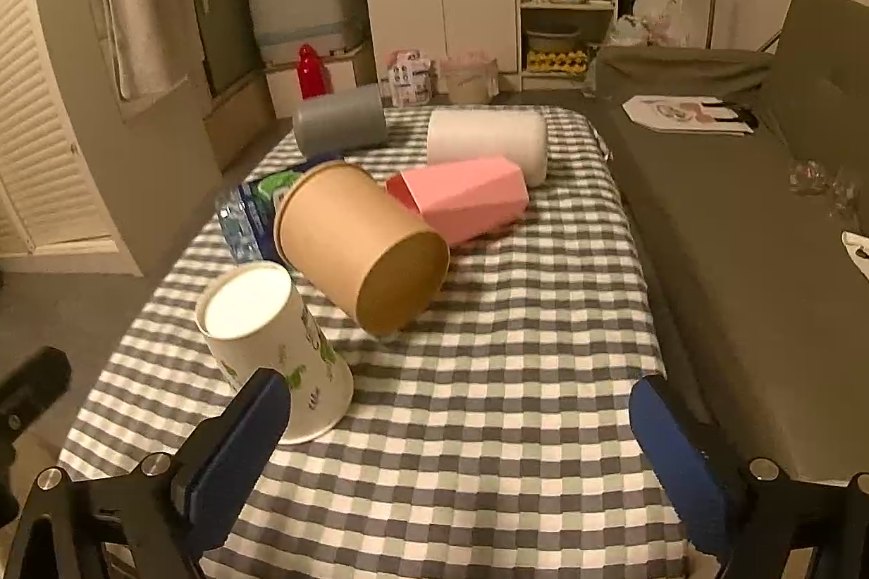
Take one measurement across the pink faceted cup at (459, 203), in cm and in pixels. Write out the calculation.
True size ≈ 6.0 cm
Edges: (450, 162), (469, 241)
Apparent size = √((469 − 450)² + (241 − 162)²) = 81 px
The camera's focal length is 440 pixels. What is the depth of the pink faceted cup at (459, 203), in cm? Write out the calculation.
Depth = focal length × true size ÷ apparent size = 440 × 6.0 ÷ 81 = 32.6 cm
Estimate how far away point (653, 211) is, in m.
0.77
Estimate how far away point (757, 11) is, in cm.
108.2
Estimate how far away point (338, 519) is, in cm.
17.6
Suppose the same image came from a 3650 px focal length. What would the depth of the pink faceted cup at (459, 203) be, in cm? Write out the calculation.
Depth = focal length × true size ÷ apparent size = 3650 × 6.0 ÷ 81 = 270.4 cm
